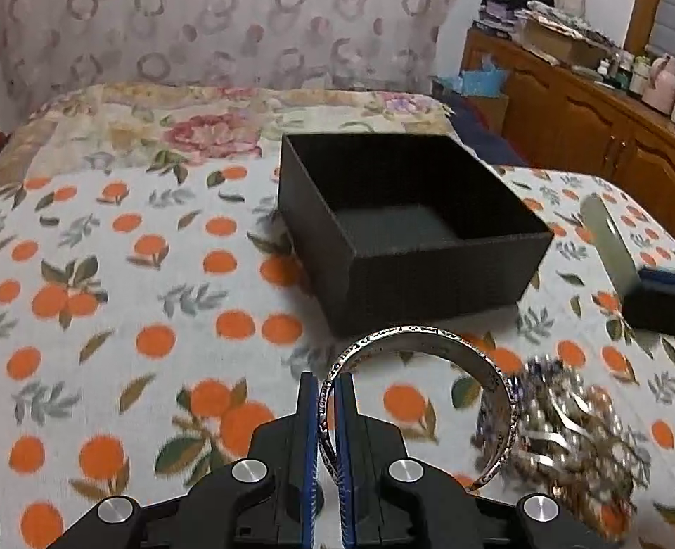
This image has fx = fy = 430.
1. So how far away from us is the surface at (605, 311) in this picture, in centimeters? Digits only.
27.0
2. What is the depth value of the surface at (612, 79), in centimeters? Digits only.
146.1
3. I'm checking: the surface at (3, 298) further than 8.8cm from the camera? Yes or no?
Yes
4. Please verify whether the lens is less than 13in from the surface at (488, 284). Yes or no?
Yes
